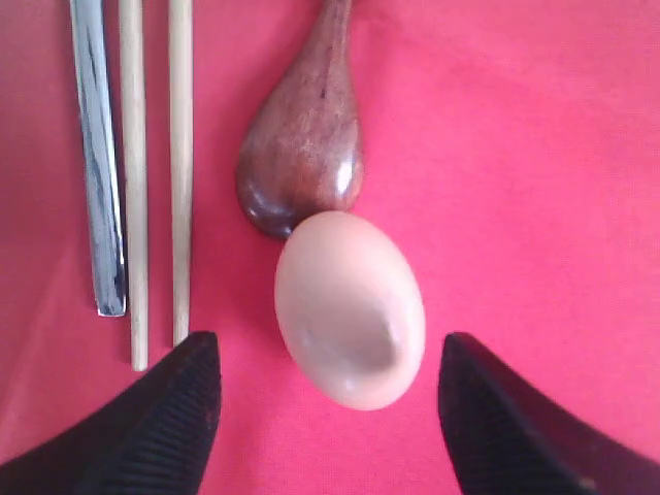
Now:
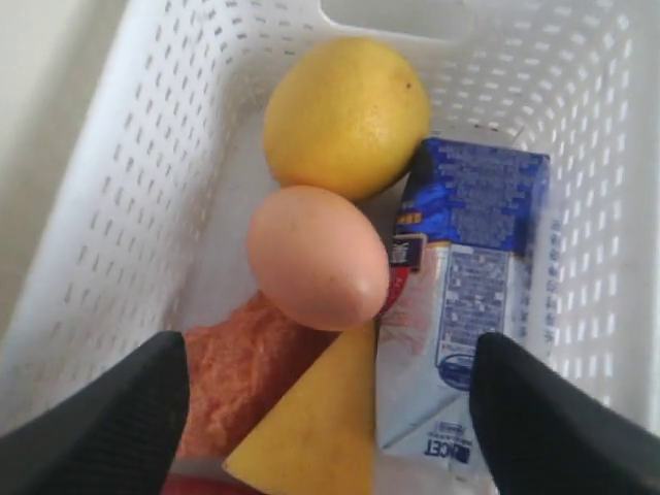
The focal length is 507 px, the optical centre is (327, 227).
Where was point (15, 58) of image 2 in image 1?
out of view
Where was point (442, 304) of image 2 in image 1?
out of view
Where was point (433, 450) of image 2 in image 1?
out of view
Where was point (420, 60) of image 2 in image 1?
out of view
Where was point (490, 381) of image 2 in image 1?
on the gripper
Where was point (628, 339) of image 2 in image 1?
out of view
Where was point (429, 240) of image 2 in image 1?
out of view
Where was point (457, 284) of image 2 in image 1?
out of view
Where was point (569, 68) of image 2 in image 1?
out of view
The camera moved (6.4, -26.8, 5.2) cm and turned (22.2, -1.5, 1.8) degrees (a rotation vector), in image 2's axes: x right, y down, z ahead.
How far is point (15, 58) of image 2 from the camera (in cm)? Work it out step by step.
Match in image 1: out of view, so can't triangulate
Depth ≈ 24.4 cm
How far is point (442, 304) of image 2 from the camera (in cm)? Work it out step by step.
Match in image 1: out of view, so can't triangulate
Depth ≈ 15.8 cm
